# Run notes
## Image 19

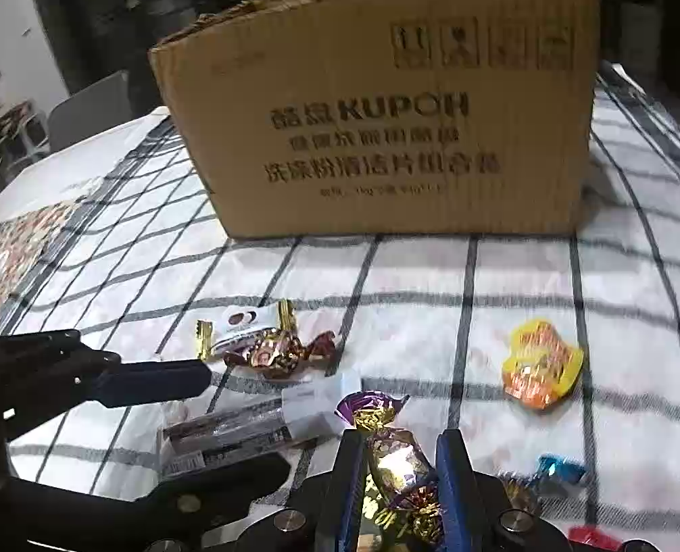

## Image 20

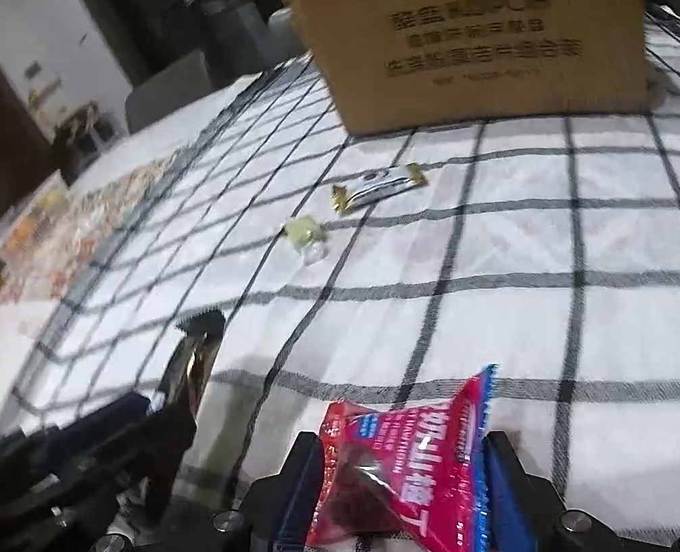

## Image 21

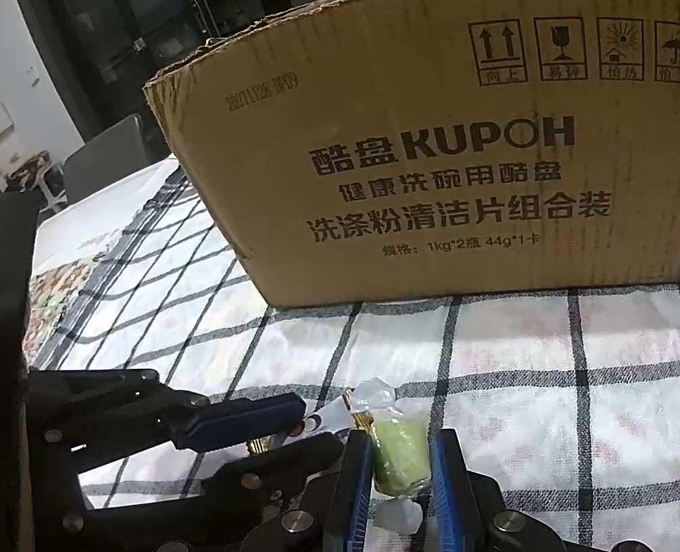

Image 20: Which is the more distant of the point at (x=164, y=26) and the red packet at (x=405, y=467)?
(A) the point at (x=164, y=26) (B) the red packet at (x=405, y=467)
(A)
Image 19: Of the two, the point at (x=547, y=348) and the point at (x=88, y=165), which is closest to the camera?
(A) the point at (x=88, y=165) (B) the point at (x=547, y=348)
(B)
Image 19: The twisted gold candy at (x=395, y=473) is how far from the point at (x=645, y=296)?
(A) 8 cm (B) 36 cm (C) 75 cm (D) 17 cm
(D)
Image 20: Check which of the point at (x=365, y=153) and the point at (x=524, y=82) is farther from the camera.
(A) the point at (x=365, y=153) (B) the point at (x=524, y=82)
(A)
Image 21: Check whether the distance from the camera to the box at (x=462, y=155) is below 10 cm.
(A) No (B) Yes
(A)
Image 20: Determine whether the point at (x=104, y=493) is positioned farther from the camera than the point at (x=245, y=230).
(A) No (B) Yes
(A)
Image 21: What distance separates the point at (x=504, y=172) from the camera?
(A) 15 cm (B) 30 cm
(A)
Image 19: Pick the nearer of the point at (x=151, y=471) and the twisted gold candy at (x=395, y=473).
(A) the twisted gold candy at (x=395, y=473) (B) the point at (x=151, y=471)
(A)
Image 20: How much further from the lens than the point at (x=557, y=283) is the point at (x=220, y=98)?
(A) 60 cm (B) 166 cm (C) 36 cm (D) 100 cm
(A)
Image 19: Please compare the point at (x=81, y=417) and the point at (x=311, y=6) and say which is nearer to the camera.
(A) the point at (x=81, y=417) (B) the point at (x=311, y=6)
(B)
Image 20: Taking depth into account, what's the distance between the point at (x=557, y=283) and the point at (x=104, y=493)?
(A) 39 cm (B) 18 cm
(B)
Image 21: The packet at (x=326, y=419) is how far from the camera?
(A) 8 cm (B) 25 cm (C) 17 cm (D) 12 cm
(C)
